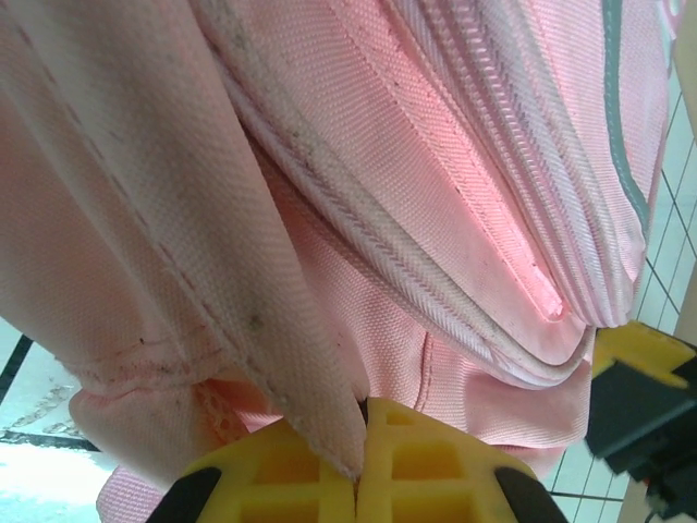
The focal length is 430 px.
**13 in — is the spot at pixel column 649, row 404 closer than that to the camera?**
Yes.

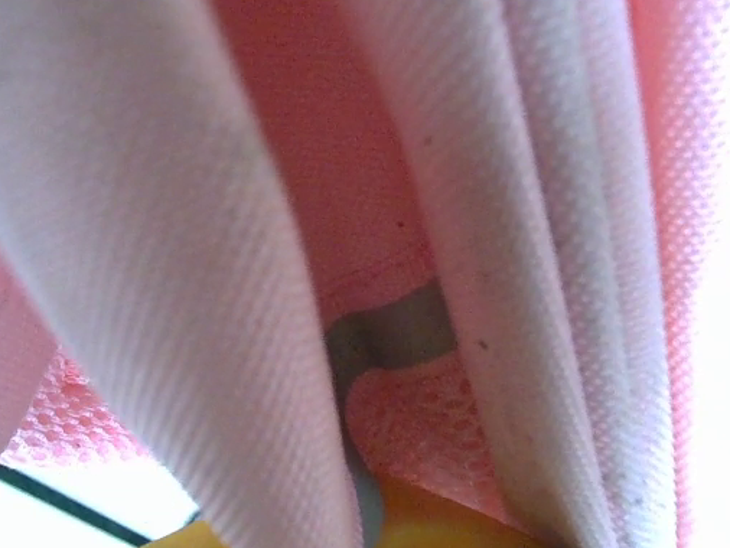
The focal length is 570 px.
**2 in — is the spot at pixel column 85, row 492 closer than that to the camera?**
No.

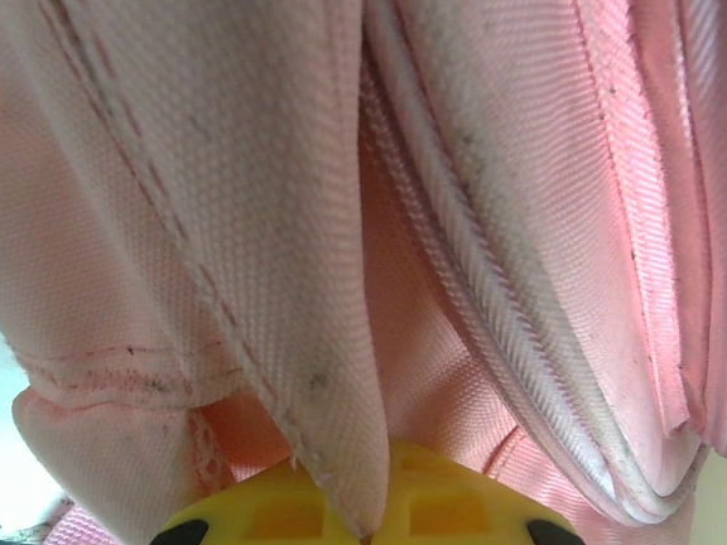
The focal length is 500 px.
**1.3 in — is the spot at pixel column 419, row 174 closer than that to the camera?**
No.

